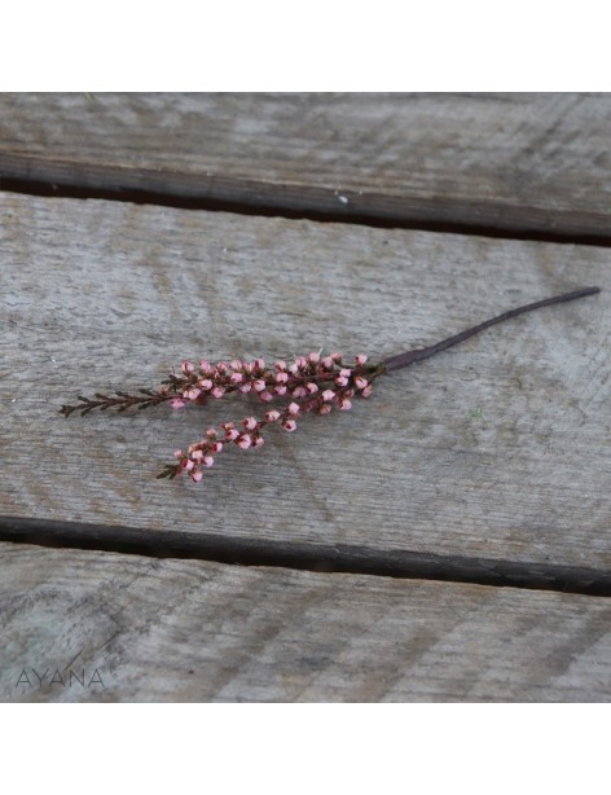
[INFO] the dark brown stem at [477, 329] real-world length (meters): 0.066
[INFO] estimated depth of the dark brown stem at [477, 329] (meters): 0.380
[INFO] the heather sprig at [275, 385] end-to-end length (meters): 0.153
[INFO] the dark brown stem at [477, 329] distance from the heather sprig at [275, 385] (meters): 0.061
